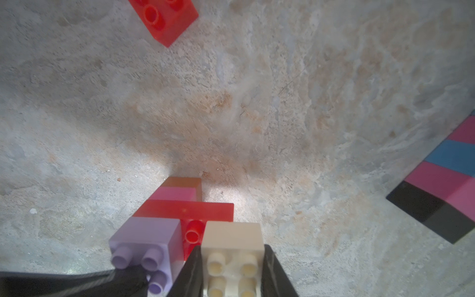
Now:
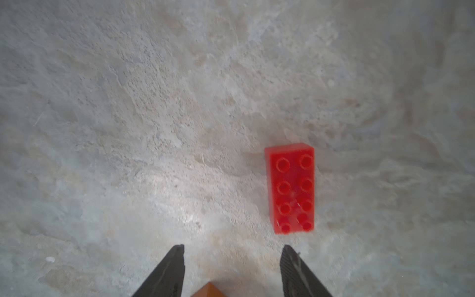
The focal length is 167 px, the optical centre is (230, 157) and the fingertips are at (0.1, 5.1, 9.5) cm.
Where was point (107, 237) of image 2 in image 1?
[53, 164]
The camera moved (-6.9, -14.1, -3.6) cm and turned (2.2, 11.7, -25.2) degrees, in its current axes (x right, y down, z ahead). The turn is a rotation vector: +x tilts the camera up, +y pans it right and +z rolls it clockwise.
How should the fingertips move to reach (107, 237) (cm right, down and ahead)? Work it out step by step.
Same point in image 1: (53, 164)
Lens distortion: small
Without the rotation = (53, 164) rotated by (-2.2, -11.7, 25.2) degrees = (-20, 66)
Disparity in y = 66 - 237 = -171 px
Pixels from centre = 66 - 157 = -91 px
Depth = (focal length * move down - pixels from centre * move ahead) / disparity = (167 * (-14.1) - (-91) * (-3.6)) / (-171) = (-2354.7 - 327.6) / (-171) = -2682.3 / (-171) = 15.7 cm
Right of the camera ≈ -11.5 cm
Down from the camera ≈ 7.0 cm
Offset = (right, down, depth) - fingertips = (-11.5, 7.0, 15.7) - (0.1, 5.1, 9.5) = (-11.6, 1.9, 6.2) cm
Would the fingertips close on that exact spot? no
